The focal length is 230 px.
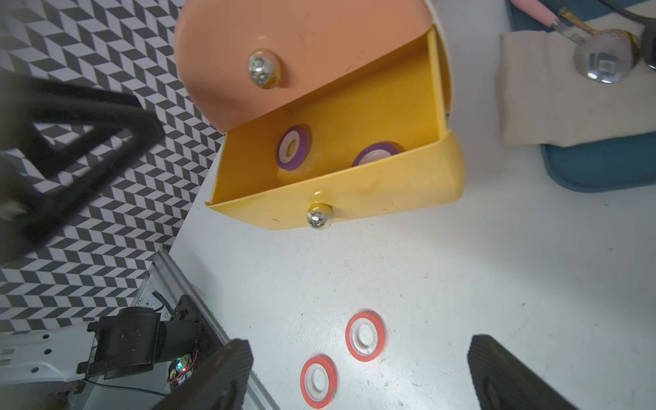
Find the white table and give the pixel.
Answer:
[461,284]

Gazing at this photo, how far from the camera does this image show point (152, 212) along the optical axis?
1.944ft

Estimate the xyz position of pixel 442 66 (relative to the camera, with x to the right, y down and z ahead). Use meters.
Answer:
(0.070, -0.096, 0.160)

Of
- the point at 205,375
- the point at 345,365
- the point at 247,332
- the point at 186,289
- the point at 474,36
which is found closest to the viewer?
the point at 205,375

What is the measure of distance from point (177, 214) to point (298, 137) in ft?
1.77

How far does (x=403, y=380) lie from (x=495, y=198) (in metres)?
0.21

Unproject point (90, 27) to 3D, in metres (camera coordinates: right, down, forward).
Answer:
(-0.467, -0.320, 0.426)

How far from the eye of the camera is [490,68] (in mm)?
297

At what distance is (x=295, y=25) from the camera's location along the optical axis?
0.14 m

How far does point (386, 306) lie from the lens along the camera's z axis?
0.909 feet

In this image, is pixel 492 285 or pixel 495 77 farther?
pixel 495 77

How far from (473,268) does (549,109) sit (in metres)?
0.17

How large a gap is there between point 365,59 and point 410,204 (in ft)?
0.34

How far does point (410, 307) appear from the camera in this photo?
265mm

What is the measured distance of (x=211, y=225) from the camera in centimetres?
50.1

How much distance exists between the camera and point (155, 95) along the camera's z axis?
0.52m

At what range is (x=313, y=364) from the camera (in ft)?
0.99

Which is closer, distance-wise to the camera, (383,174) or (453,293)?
(383,174)
